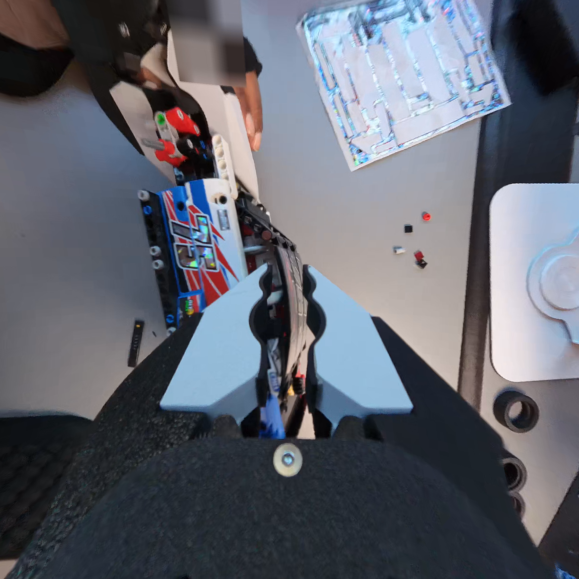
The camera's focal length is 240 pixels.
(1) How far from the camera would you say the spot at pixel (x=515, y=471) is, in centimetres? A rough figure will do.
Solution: 27cm.
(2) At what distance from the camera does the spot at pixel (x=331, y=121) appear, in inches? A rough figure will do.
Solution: 10in.
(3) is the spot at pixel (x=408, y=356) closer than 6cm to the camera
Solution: No.
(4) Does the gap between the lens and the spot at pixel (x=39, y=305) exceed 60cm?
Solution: No.
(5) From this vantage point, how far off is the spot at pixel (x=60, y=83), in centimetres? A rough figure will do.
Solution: 24cm.
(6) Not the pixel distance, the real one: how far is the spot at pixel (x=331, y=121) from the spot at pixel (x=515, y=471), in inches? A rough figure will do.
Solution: 17in.
